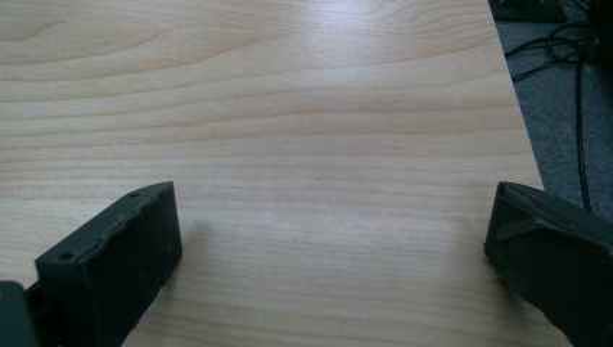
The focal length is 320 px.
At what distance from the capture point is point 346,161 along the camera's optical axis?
0.362 feet

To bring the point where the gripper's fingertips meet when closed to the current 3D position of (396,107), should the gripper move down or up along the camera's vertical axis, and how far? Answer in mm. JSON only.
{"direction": "up", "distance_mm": 32}

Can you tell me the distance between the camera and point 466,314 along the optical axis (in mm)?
88

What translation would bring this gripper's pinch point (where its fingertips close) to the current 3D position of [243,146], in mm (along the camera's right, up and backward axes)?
(-31, 16, 0)

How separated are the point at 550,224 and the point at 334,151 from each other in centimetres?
6.5

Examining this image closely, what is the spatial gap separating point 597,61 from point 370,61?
1412mm

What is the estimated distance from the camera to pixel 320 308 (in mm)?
89

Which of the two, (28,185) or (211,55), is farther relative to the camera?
(211,55)

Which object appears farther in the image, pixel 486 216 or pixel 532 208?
pixel 486 216

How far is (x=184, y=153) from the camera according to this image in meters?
0.112

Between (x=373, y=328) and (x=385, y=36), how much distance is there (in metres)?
0.117

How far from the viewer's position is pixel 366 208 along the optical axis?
4.03 inches

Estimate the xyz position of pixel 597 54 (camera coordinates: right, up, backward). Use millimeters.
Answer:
(1023, 417, -1098)

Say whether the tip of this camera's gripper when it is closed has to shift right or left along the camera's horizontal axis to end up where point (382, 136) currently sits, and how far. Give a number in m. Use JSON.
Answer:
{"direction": "right", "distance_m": 0.019}

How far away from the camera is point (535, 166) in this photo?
0.109 m

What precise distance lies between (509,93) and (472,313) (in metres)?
0.087

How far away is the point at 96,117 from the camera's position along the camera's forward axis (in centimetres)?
11.9

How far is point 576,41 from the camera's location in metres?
1.126

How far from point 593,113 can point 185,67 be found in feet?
4.244

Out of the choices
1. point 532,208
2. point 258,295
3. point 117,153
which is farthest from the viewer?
point 117,153

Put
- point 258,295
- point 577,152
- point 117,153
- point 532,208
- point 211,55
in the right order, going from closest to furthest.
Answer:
point 532,208 < point 258,295 < point 117,153 < point 211,55 < point 577,152

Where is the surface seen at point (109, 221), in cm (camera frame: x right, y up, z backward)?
(-4.0, -1.0, -6.4)

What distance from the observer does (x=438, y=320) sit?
88 mm

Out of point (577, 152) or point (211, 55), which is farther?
point (577, 152)

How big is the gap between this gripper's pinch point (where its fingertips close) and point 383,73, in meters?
0.056

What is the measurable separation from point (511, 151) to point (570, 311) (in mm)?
66

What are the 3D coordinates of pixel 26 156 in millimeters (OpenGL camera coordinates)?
(-99, 6, -111)
